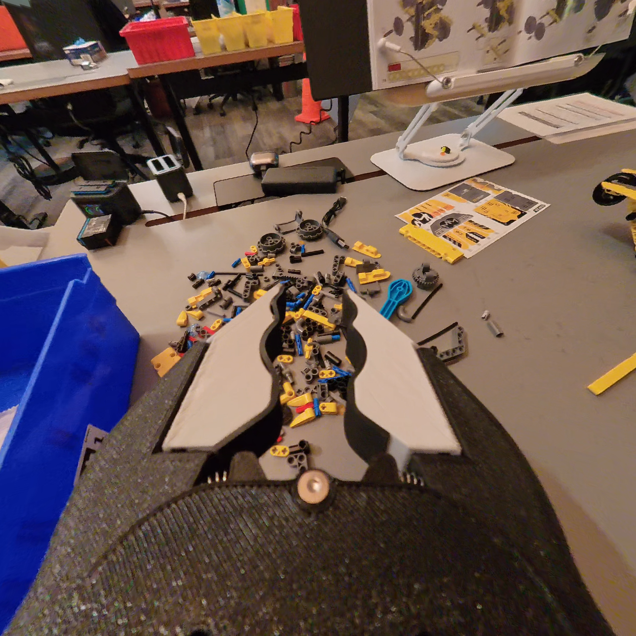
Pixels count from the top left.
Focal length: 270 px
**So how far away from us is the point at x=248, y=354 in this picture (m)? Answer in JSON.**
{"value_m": 0.090}

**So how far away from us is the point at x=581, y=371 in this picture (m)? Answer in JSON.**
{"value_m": 0.240}

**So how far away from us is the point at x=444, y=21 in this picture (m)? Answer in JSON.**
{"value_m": 0.309}

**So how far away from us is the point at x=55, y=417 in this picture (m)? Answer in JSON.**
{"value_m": 0.163}

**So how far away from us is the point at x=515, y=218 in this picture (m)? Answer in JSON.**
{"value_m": 0.384}

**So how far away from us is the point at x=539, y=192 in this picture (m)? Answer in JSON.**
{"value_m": 0.421}

